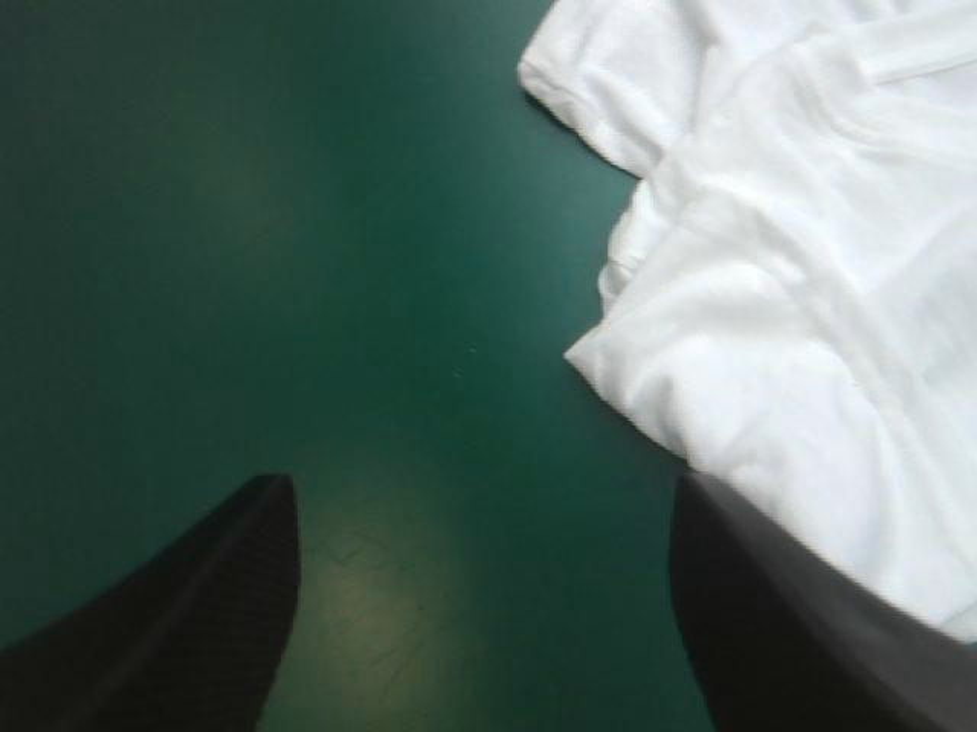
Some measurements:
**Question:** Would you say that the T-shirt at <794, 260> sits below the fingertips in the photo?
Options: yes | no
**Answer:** no

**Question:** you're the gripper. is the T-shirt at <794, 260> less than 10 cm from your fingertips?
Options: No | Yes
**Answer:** No

